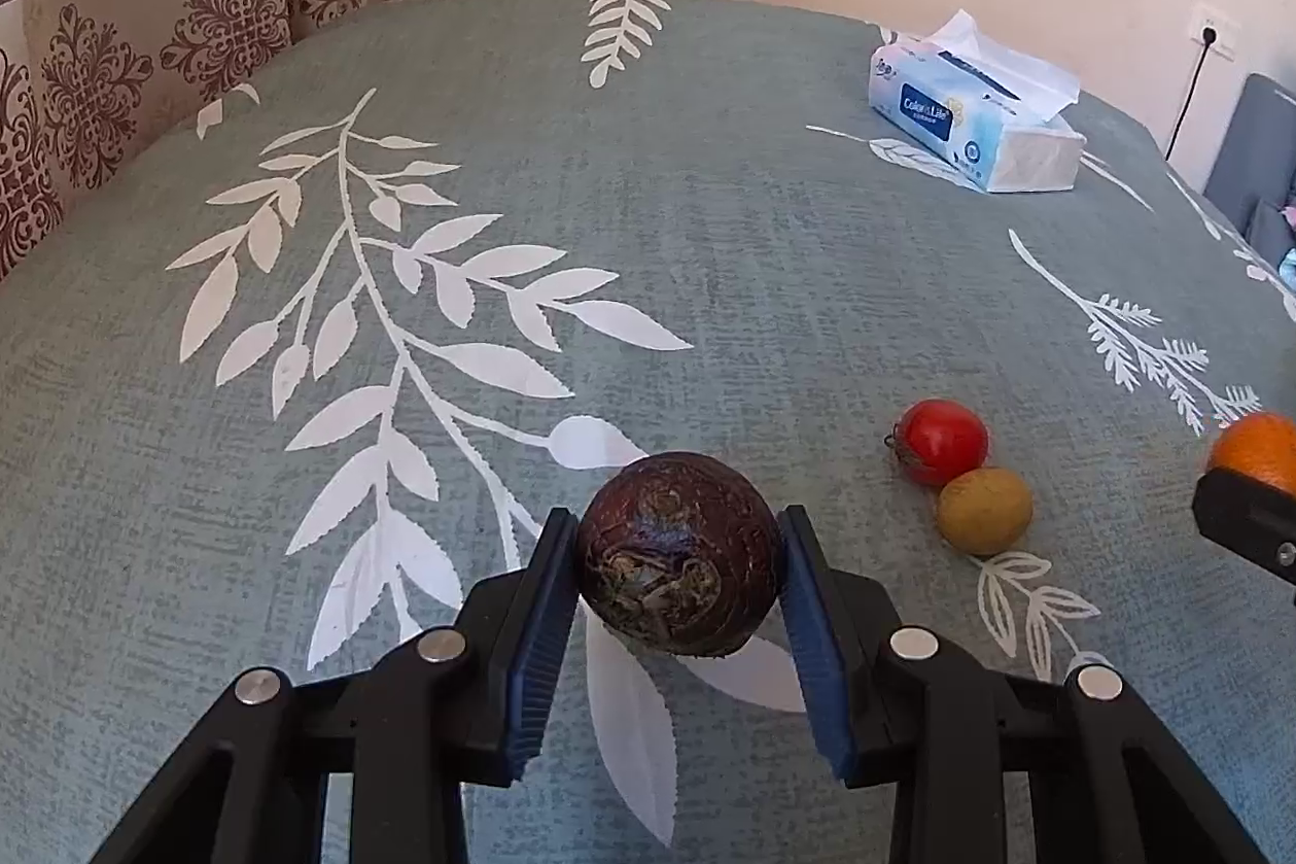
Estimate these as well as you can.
Prompt: Would a ruler show the dark brown round fruit located at x=680, y=554 as wider than 5 centimeters?
[A] No
[B] Yes
Response: A

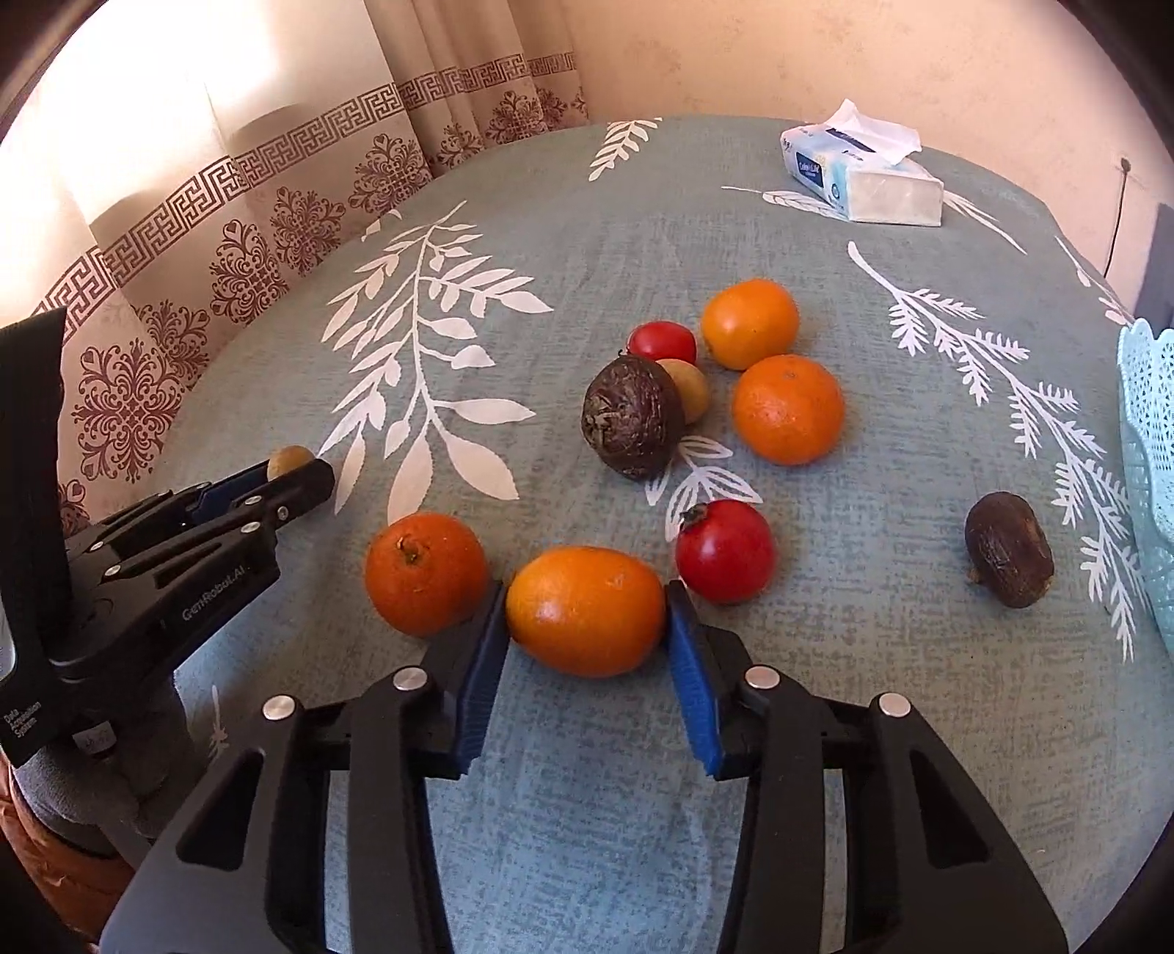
Prompt: Would a ruler show the large dark brown fruit located at x=633, y=419 as wider than 4.8 centimeters?
[A] No
[B] Yes
Response: A

